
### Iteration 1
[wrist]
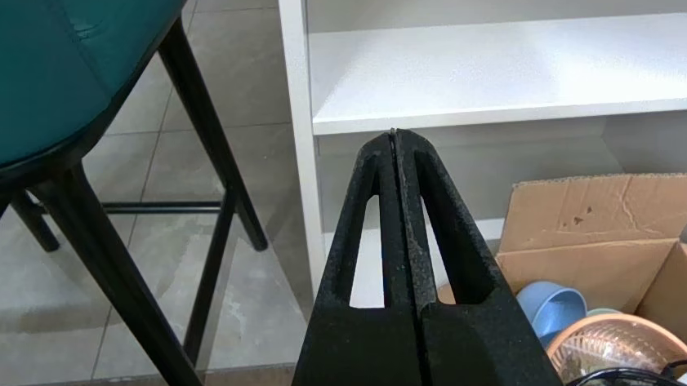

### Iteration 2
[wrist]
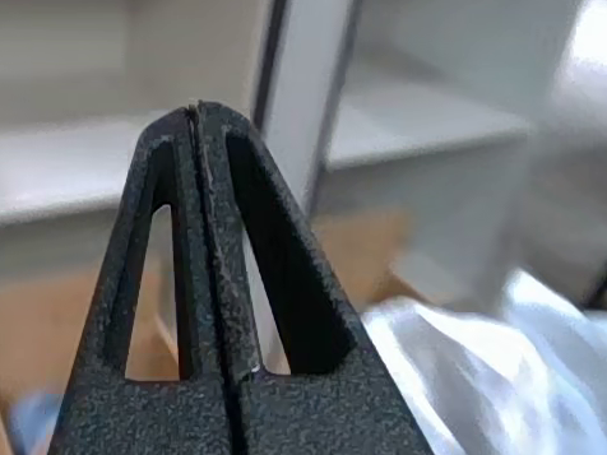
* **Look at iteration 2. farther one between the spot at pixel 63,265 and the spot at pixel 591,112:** The spot at pixel 591,112
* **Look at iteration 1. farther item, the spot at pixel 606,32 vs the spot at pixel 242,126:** The spot at pixel 242,126
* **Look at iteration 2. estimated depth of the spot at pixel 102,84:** 47.7 inches
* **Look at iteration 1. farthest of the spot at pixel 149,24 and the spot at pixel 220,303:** The spot at pixel 220,303
